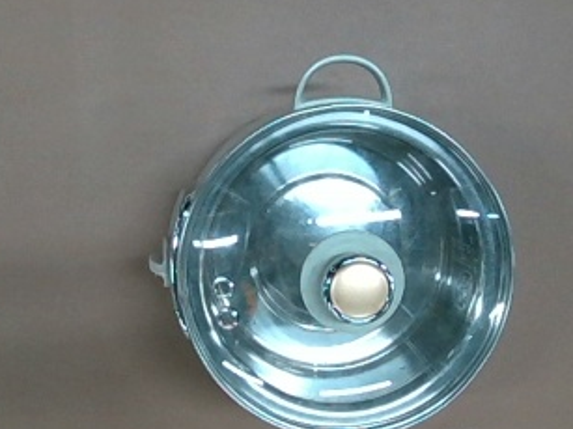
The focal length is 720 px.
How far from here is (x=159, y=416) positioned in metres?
0.650

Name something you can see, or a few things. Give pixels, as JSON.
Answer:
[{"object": "glossy glass lid", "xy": [348, 295]}]

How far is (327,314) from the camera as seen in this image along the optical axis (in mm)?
483

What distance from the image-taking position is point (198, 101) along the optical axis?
62.6 cm

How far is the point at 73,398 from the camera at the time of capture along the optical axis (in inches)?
25.30

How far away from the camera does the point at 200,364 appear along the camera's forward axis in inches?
25.49

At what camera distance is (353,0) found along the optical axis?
627 millimetres

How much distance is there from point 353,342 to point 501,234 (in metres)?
0.152

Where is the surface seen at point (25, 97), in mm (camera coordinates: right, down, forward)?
(-225, -101, 614)

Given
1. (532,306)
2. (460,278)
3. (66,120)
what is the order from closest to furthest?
(460,278) → (66,120) → (532,306)

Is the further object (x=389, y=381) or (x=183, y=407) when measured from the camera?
(x=183, y=407)

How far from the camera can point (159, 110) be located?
0.624m

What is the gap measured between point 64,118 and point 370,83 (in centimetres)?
26.8

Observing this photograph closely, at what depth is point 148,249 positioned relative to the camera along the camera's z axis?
63.5cm

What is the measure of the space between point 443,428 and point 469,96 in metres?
0.304

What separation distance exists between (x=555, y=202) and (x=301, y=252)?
0.243 metres

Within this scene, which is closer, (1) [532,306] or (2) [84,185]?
(2) [84,185]

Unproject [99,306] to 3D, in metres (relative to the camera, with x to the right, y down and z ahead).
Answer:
(-0.164, 0.081, 0.637)
